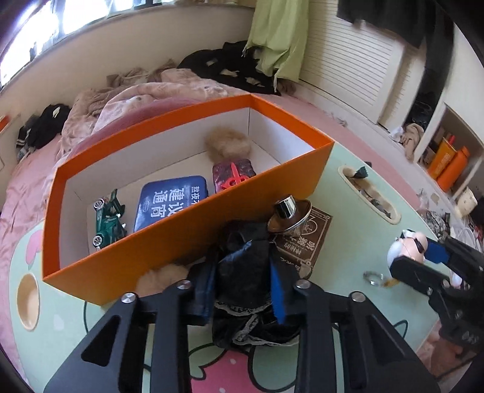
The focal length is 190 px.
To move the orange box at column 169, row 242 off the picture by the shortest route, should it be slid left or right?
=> left
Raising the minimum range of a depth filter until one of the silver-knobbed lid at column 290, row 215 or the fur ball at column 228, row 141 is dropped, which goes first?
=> the silver-knobbed lid
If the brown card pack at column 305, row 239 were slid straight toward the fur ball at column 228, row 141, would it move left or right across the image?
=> left
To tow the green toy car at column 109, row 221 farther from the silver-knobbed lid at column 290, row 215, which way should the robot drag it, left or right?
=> left
